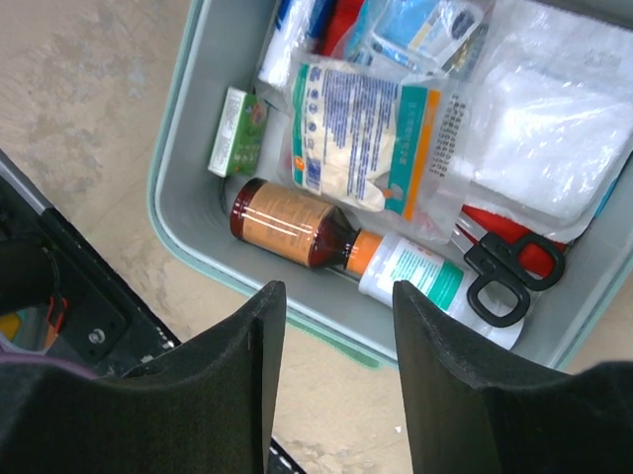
What depth would a depth sensor at the camera report for the spot at [602, 276]? In cm, please.
19.4 cm

Guess how far the spot at [322, 400] is from the lens. In cm, please.
35.1 cm

What's the z-distance of the spot at [487, 119] from the camera? In cm, please.
21.8 cm

what depth is the spot at [617, 137] at
In cm, please.
20.6 cm

